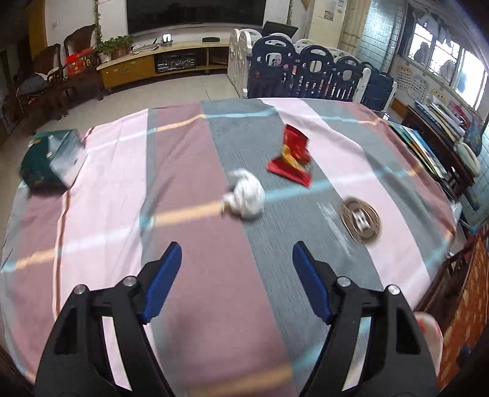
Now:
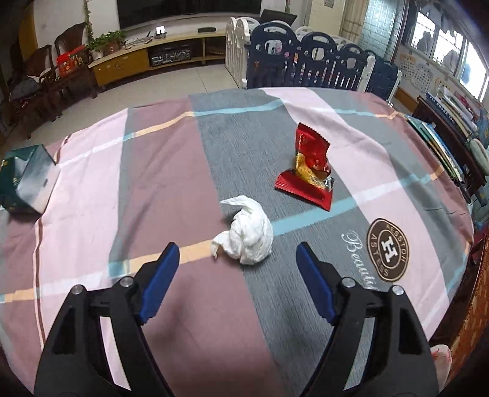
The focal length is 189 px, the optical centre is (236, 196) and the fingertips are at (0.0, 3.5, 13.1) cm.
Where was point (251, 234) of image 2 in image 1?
[249, 192]
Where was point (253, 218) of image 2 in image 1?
[251, 183]
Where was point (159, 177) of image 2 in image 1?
[179, 161]
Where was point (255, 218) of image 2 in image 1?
[252, 183]
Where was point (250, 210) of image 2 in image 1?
[249, 178]
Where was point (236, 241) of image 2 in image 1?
[239, 197]
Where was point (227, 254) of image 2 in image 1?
[232, 209]
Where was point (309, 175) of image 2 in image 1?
[293, 162]
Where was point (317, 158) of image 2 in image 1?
[299, 150]
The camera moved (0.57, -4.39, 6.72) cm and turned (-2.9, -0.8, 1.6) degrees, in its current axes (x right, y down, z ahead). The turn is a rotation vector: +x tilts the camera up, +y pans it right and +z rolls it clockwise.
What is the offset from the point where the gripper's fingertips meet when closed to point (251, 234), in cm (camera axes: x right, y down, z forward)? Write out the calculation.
Match in image 1: (249, 192)
Lens distortion: small
Corrected for the turn = (249, 192) rotated by (2.9, 0.8, -1.6) degrees = (251, 182)
Disparity in y = 182 − 234 = -52 px
Pixels from centre = 182 − 196 = -14 px
Depth = (focal length × move down − pixels from centre × move ahead) / disparity = (189 × (-4.39) − (-14) × 6.72) / (-52) = (-829.71 − (-94.08)) / (-52) = -735.63 / (-52) = 14.1 cm
Right of the camera = (x − centre x) × depth / focal length = (251 − 236) × 14.1 / 189 = 1.1 cm
Down from the camera = (y − centre y) × depth / focal length = (234 − 196) × 14.1 / 189 = 2.8 cm
Offset = (right, down, depth) − fingertips = (1.1, 2.8, 14.1) − (0.0, 3.5, 13.1) = (1.1, -0.7, 1.0) cm
Would the fingertips close on that exact spot? maybe
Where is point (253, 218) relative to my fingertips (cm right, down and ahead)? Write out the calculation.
Match in image 1: (251, 183)
Lens distortion: small
Corrected for the turn = (251, 183) rotated by (2.9, 0.8, -1.6) degrees = (253, 173)
Disparity in y = 173 − 218 = -45 px
Pixels from centre = 173 − 196 = -23 px
Depth = (focal length × move down − pixels from centre × move ahead) / disparity = (189 × (-4.39) − (-23) × 6.72) / (-45) = (-829.71 − (-154.56)) / (-45) = -675.15 / (-45) = 15.0 cm
Right of the camera = (x − centre x) × depth / focal length = (253 − 236) × 15.0 / 189 = 1.3 cm
Down from the camera = (y − centre y) × depth / focal length = (218 − 196) × 15.0 / 189 = 1.7 cm
Offset = (right, down, depth) − fingertips = (1.3, 1.7, 15.0) − (0.0, 3.5, 13.1) = (1.3, -1.8, 1.9) cm
Would the fingertips close on that exact spot? no
